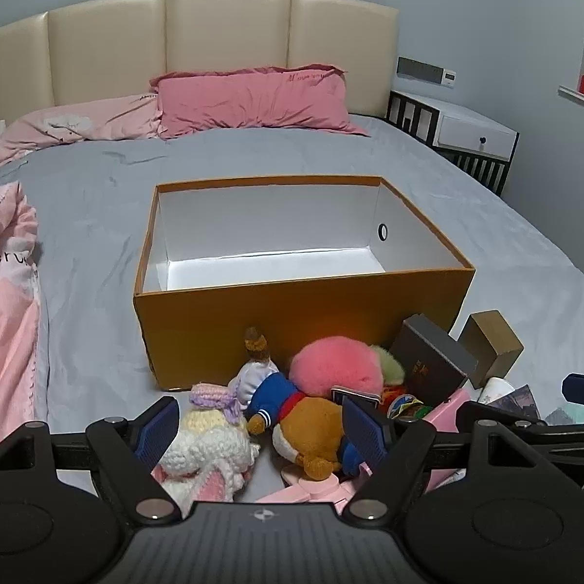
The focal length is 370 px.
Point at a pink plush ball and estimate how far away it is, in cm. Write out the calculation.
Pixel: (335, 361)
Edge pixels: (290, 369), (379, 363)
Apparent size = √((379 − 290)² + (369 − 363)²) = 89 px
Real size ≈ 7.3 cm
Depth = focal length × real size / apparent size = 370 × 7.3 / 89 = 30.3 cm
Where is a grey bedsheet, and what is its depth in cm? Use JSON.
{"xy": [89, 192], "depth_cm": 65.1}
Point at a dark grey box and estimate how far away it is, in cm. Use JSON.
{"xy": [437, 365], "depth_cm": 27.3}
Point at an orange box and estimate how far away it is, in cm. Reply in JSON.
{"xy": [300, 258], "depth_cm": 47.7}
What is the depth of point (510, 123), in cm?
117.6
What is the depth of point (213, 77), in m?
1.065
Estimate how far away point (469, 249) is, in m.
0.537
